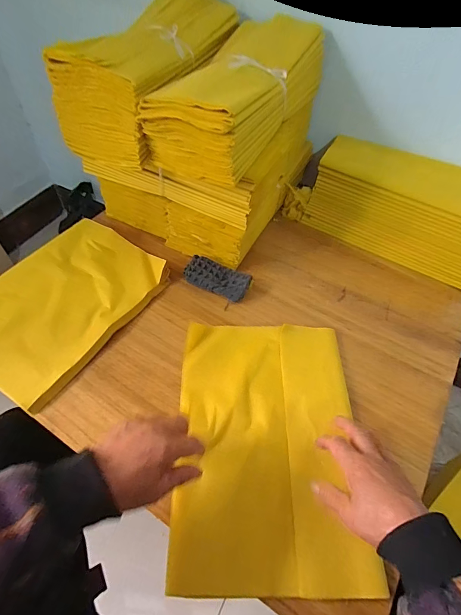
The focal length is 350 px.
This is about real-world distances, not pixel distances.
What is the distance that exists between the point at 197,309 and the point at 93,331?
0.521 feet

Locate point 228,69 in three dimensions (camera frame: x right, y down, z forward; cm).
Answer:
(-0.3, -31.8, 46.8)

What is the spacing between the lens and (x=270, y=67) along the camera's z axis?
0.498m

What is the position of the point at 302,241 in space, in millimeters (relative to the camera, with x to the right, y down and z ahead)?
(137, -125, 663)

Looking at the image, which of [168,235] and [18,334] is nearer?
[18,334]

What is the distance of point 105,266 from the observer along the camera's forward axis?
58.8 centimetres

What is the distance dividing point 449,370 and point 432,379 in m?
0.032

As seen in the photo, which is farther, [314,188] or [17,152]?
[17,152]

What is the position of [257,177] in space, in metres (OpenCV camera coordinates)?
(0.038, -0.182, 0.491)

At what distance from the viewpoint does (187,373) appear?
1.578 ft

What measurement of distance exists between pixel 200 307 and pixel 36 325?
0.243 meters

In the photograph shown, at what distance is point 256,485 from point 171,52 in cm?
58.1

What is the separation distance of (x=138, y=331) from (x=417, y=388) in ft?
1.364

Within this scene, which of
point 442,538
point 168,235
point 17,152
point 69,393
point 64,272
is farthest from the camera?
point 17,152

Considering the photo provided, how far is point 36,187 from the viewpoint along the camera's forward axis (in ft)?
3.836

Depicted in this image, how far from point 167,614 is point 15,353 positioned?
0.596m

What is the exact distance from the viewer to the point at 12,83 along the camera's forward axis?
1005mm

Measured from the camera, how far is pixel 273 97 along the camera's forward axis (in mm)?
483

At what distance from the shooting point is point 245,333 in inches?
20.51

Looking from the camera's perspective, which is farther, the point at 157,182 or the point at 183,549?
the point at 157,182

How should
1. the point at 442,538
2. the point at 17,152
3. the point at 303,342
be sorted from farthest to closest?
the point at 17,152 > the point at 303,342 > the point at 442,538

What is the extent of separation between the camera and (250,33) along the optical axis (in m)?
0.550

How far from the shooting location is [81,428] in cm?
44.2
